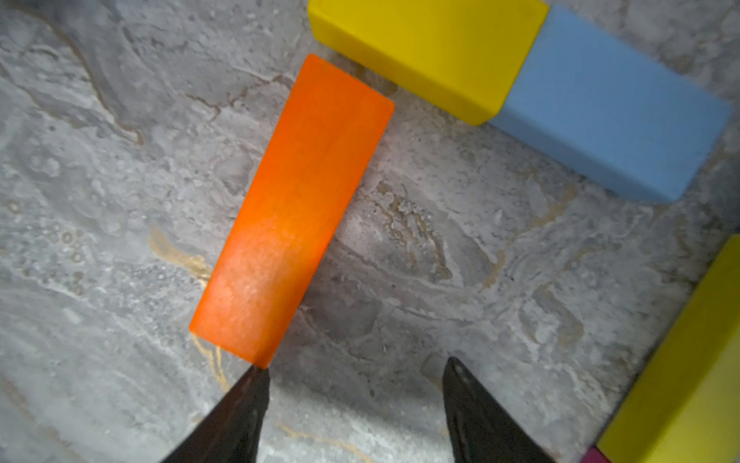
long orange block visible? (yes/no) yes
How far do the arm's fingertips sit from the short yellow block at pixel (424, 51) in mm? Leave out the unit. 100
